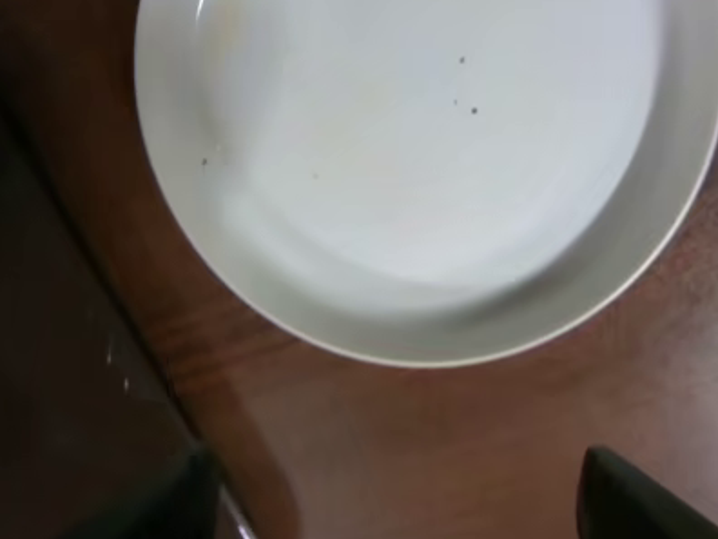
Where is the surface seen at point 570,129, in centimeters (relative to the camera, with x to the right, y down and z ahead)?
(7.6, -5.0, 20.5)

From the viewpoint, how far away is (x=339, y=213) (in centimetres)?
23.2

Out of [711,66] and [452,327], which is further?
[452,327]

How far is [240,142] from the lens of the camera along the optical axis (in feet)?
0.750

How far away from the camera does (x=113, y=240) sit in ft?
0.851

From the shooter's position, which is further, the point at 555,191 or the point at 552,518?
the point at 552,518

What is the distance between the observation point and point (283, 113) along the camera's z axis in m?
0.226

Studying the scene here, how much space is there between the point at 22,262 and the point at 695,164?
278mm

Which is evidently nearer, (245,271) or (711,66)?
(711,66)

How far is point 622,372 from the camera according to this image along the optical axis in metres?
0.227

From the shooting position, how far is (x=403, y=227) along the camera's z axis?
0.228 meters

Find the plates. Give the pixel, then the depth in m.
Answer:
(426, 115), 0.215 m

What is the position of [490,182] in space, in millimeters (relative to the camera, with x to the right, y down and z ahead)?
(49, -32, 216)

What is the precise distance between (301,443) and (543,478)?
0.106m

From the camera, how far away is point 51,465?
0.300 m

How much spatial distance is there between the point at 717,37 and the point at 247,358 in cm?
21.5

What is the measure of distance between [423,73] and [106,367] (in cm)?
19.3

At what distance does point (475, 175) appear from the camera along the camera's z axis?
217mm
